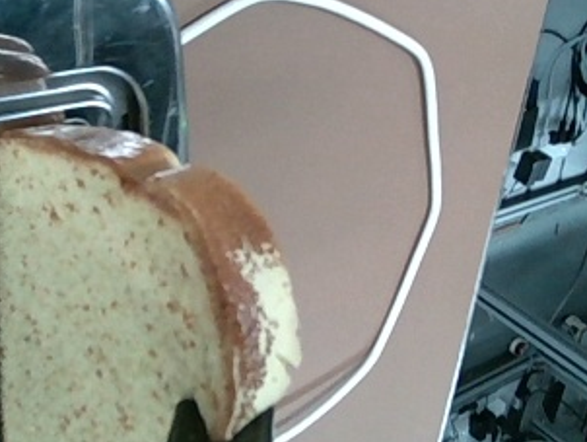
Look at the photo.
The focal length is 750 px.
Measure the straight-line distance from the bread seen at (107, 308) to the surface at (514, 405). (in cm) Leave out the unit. 239.9
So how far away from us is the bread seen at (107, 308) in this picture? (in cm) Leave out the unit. 16.8
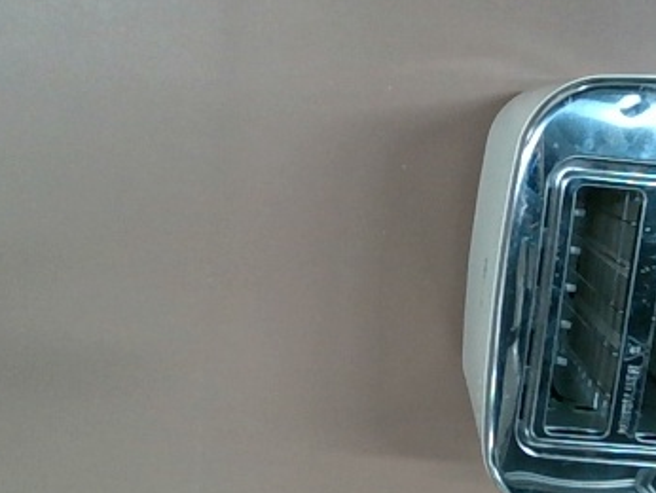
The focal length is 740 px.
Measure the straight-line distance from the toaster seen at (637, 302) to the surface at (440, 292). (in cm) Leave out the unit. 21.0
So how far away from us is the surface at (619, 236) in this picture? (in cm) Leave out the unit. 38.3
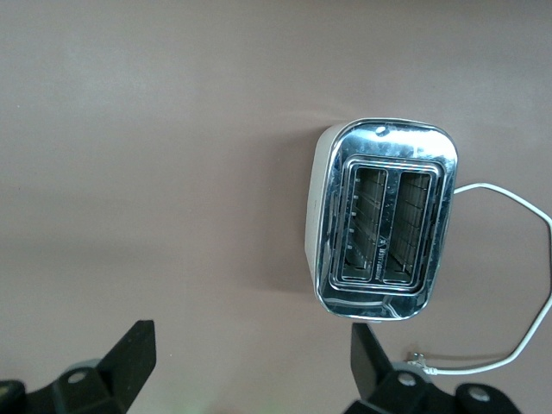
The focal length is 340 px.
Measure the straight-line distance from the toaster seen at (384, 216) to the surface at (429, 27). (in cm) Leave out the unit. 33.6
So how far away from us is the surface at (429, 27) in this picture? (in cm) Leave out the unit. 51.4
